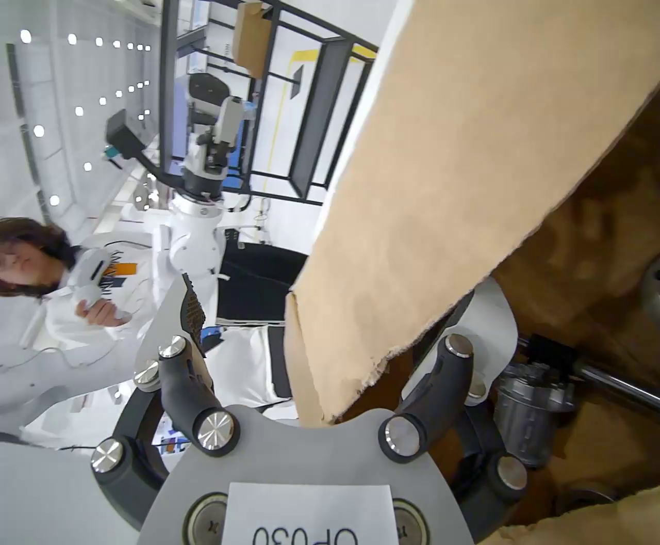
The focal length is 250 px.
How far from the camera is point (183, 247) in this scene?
0.364 metres

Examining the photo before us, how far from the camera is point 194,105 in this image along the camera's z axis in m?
0.314

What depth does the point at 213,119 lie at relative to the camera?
331mm

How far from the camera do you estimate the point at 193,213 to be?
1.127ft

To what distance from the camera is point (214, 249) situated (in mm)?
399

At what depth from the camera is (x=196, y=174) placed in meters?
0.312

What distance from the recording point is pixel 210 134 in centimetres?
28.8

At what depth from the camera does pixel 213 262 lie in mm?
410
